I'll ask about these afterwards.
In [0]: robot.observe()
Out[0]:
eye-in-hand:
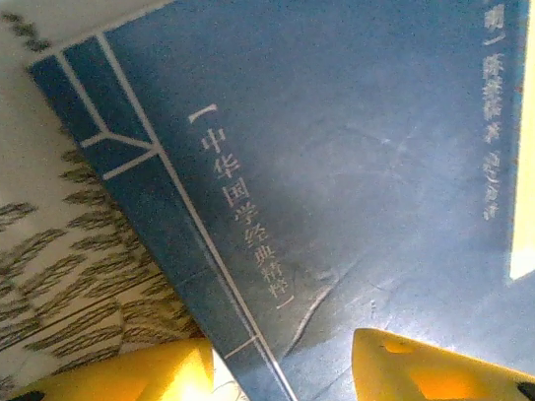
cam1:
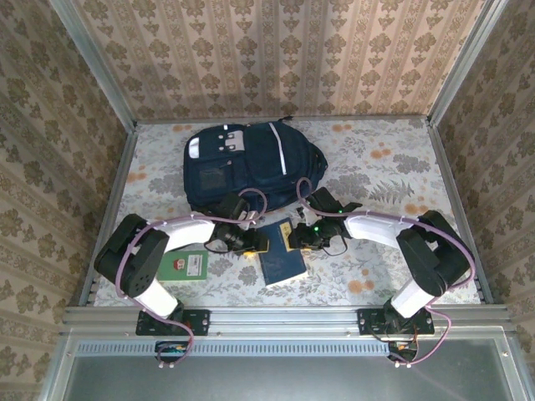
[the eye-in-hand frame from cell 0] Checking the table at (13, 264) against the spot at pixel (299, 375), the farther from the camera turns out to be the spot at pixel (299, 375).
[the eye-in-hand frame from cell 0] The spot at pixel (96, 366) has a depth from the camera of 2.9 inches.
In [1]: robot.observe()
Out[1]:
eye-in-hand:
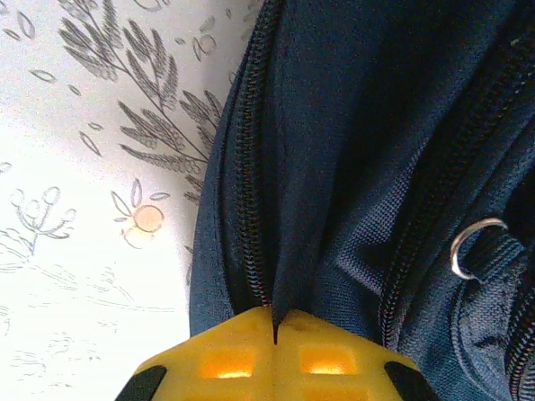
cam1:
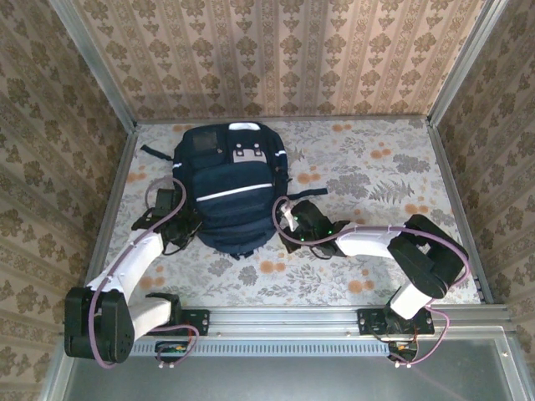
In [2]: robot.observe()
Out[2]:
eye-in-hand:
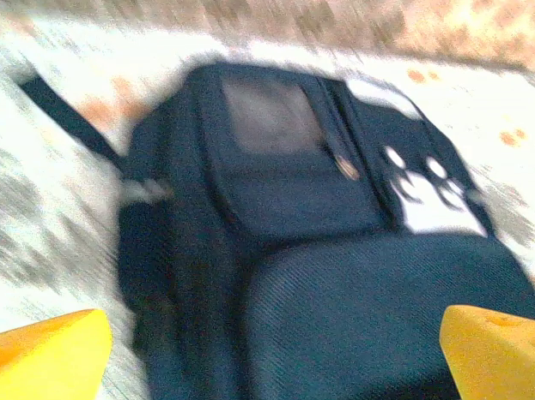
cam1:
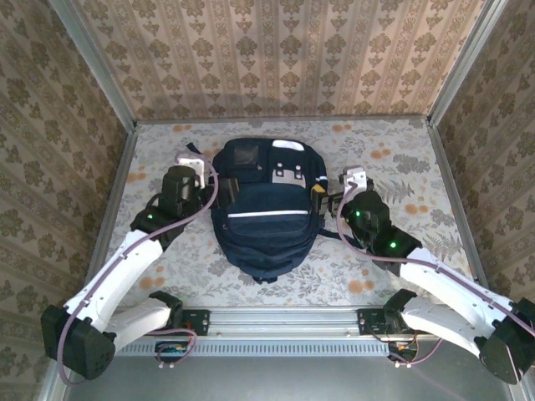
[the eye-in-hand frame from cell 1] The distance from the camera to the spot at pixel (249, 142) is 4.0 inches.
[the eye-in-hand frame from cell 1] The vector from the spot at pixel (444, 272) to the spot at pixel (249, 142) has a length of 3.1 inches.
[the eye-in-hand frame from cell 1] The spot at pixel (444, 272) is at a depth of 4.6 inches.
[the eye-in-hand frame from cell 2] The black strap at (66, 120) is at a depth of 13.8 inches.
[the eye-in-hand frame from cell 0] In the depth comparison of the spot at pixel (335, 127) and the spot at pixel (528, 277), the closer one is the spot at pixel (335, 127).
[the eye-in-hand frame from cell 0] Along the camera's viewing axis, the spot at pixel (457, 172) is 3.4 inches out.
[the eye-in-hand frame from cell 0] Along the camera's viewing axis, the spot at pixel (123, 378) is 2.8 inches out.
